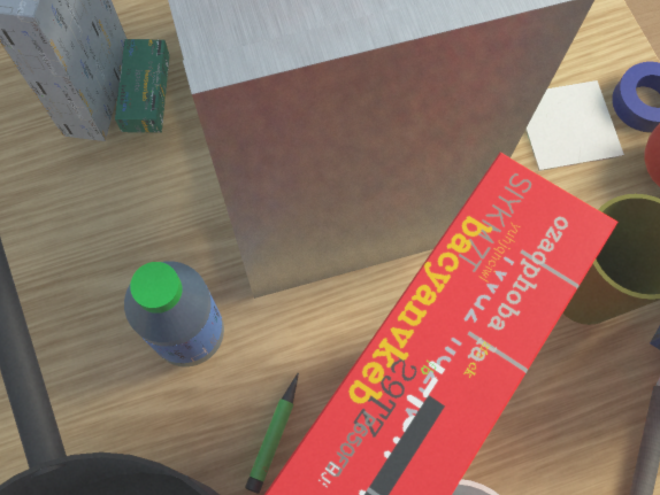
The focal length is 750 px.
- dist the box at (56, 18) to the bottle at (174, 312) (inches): 8.6
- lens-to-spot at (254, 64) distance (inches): 12.1
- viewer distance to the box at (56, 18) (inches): 20.0
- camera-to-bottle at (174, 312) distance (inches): 18.7
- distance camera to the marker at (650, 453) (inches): 21.2
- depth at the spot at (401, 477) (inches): 10.4
